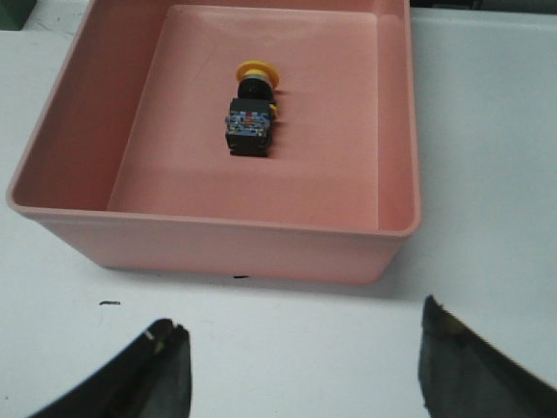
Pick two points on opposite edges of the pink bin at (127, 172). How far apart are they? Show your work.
Actual span ≈ 23.4 cm
Opposite edges: (30, 141), (416, 141)
Span in pixels = 416 − 30 = 386 px
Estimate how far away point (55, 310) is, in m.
0.345
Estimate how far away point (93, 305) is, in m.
0.346
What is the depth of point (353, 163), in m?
0.399
